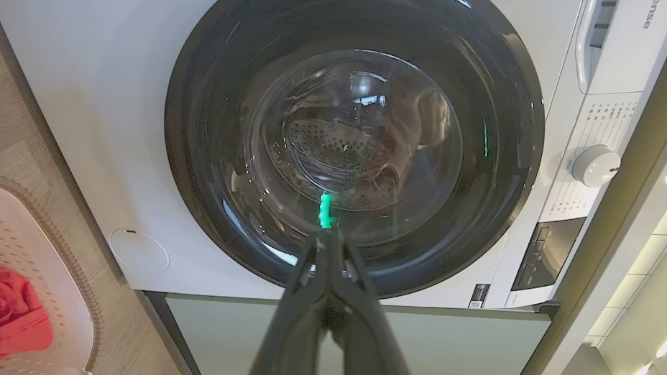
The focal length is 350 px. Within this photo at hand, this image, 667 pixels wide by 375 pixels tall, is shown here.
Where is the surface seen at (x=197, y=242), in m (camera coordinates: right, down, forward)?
(-0.229, 0.093, 0.593)

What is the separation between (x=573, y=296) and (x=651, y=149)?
0.29 metres

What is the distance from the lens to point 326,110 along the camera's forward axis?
46.5 centimetres

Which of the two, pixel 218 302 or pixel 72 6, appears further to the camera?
pixel 218 302

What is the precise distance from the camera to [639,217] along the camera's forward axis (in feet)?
1.49

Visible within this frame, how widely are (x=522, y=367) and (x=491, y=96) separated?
61.1 centimetres

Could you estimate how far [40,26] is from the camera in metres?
0.43

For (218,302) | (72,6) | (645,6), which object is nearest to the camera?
(645,6)

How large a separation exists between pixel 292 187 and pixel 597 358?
5.277ft

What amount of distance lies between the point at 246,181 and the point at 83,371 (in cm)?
31.2

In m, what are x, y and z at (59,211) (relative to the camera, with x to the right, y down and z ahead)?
(-0.440, 0.039, 0.558)

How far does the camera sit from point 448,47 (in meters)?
0.37

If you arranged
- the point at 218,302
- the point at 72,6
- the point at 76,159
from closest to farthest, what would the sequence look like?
the point at 72,6, the point at 76,159, the point at 218,302

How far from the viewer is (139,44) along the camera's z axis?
1.391 feet

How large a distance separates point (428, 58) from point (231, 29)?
0.709 ft

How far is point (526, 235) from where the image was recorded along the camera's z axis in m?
0.51

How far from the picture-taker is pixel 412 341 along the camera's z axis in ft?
2.33

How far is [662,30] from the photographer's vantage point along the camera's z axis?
0.35 m

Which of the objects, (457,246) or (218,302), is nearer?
(457,246)

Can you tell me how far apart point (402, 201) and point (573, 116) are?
0.23 m

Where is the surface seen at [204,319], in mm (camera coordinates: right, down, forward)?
(-275, 282, 746)

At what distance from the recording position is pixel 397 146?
0.47 meters
